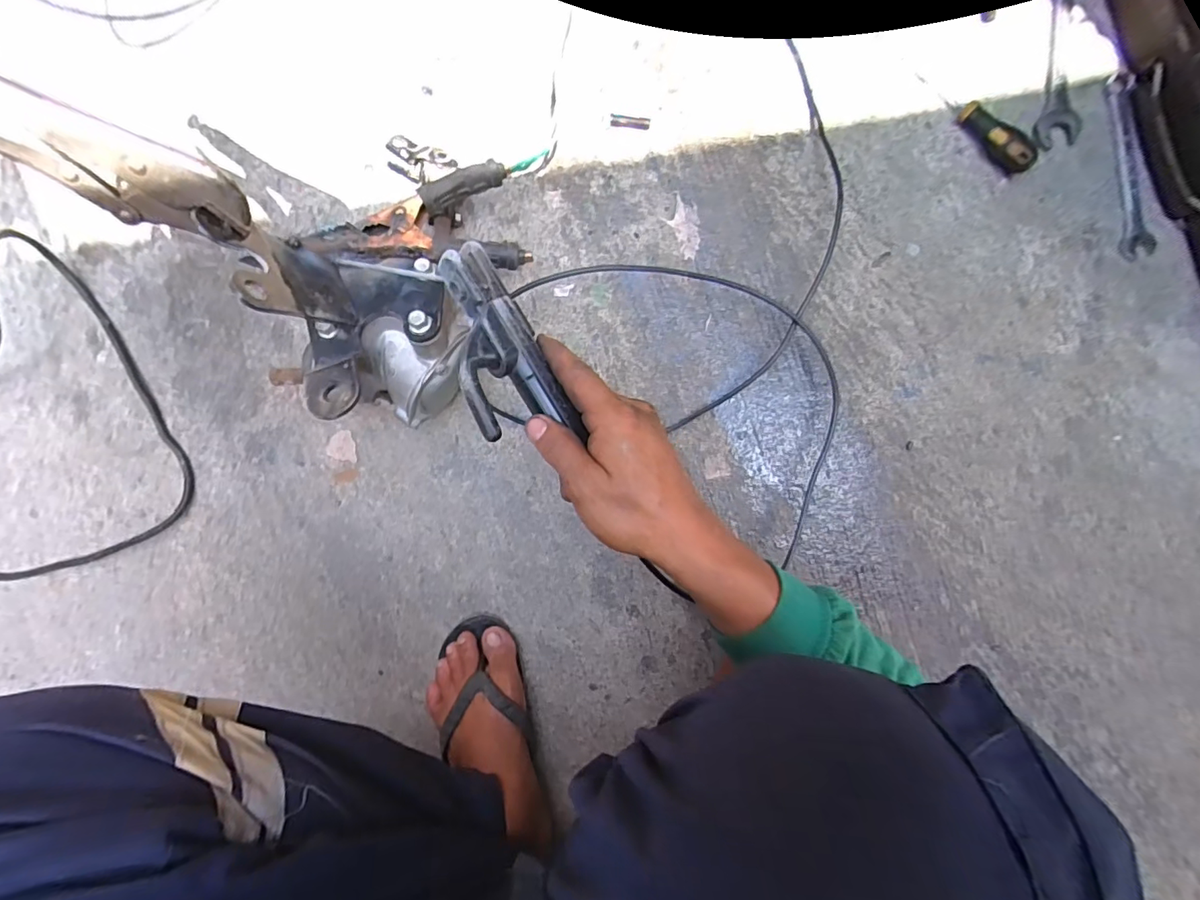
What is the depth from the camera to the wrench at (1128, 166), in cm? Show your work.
Edge pixels: (1121, 72), (1137, 258)
True size parallel to the image plane ≈ 17.1 cm
Size in pixels = √((1137 − 1121)² + (258 − 72)²) = 187 px
Focal length ≈ 510 px
Depth = focal length × true size ÷ size in pixels = 510 × 17.1 ÷ 187 = 46.6 cm
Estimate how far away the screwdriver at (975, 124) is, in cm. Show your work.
Edge pixels: (915, 72), (1030, 169)
True size parallel to the image plane ≈ 13.4 cm
Size in pixels = √((1030 − 915)² + (169 − 72)²) = 150 px
Depth = focal length × true size ÷ size in pixels = 510 × 13.4 ÷ 150 = 45.6 cm
